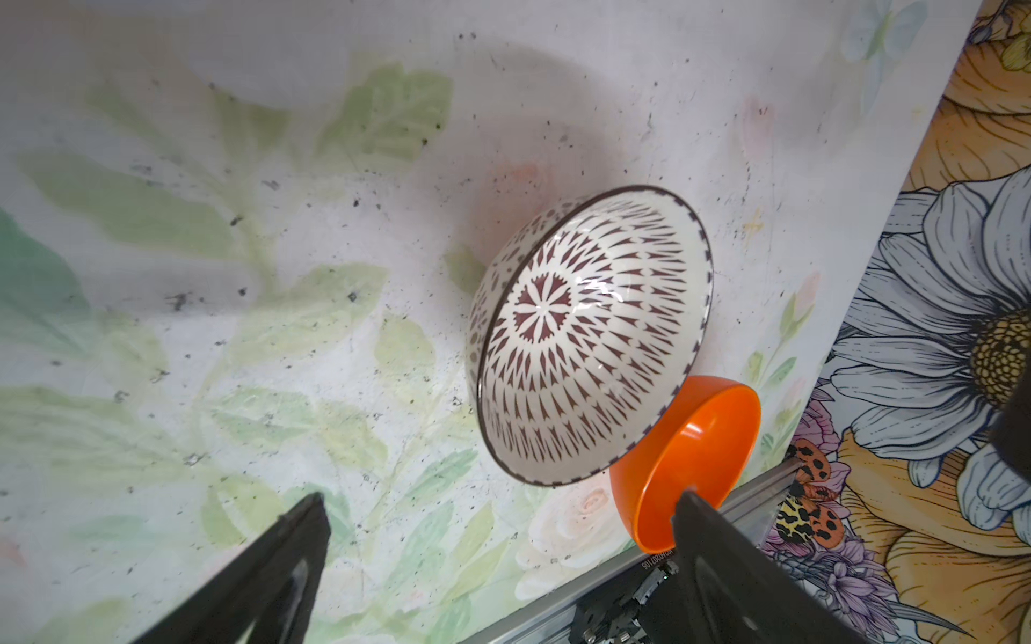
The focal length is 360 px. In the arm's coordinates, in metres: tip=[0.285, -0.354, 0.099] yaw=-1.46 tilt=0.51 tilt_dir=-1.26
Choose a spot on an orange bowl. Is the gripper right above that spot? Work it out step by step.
Orange bowl: pixel (692, 452)
Going straight down, the gripper lands at: (407, 366)
Offset right in the image ≈ 0.180 m
Offset up in the image ≈ -0.094 m
Image right, in the arm's axes = (cos(yaw), sin(yaw)) = (cos(-1.46), sin(-1.46)) = (0.111, -0.994)
Image up, in the arm's axes = (-sin(yaw), cos(yaw)) = (0.994, 0.111)
Move = offset right × image right + offset up × image up = 0.180 × (0.111, -0.994) + (-0.094) × (0.994, 0.111) = (-0.073, -0.189) m
Target = tip + move = (0.285, -0.354) + (-0.073, -0.189) = (0.212, -0.543) m
Length of the move = √((-0.073)² + (-0.189)²) = 0.203 m
Lined up (within 0.02 m)? 0.203 ≥ 0.02, so no
